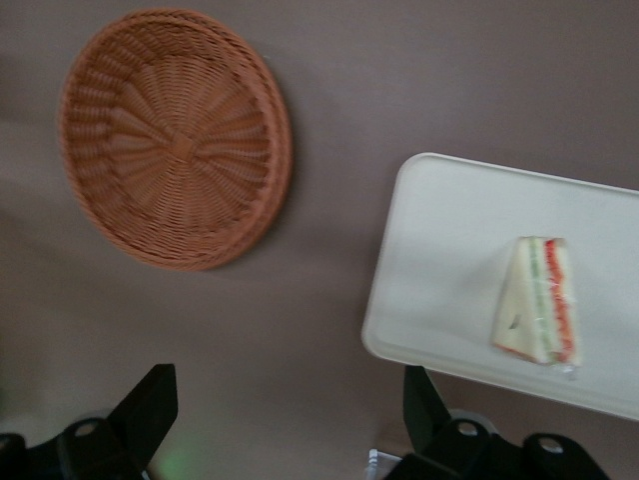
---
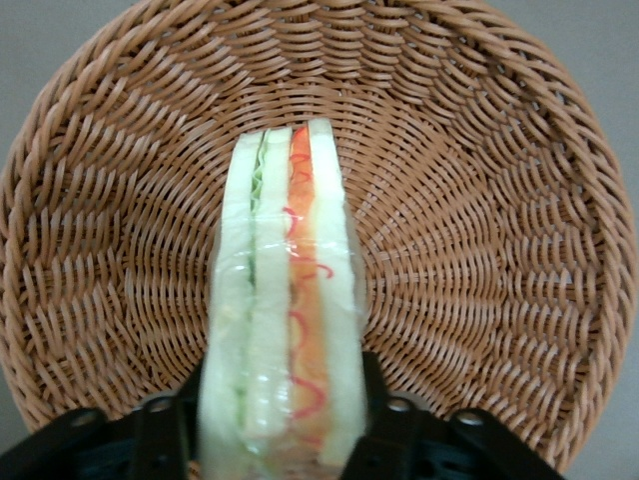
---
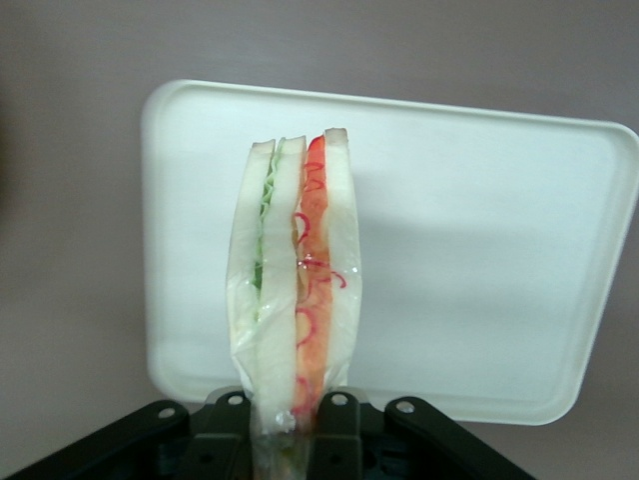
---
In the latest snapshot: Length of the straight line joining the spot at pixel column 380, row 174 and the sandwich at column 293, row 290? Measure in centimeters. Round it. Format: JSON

{"estimate_cm": 19}

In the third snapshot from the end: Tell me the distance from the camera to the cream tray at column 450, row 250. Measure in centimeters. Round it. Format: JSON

{"estimate_cm": 47}

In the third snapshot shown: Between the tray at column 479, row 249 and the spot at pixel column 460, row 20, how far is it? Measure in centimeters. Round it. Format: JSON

{"estimate_cm": 17}

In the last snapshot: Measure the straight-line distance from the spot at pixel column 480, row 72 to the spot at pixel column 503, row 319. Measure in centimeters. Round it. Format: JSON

{"estimate_cm": 20}

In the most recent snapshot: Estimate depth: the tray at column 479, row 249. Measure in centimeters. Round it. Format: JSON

{"estimate_cm": 32}

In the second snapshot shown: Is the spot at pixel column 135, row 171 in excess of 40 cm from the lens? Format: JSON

{"estimate": false}

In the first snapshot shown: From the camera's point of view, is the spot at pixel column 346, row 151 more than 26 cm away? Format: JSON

{"estimate": true}

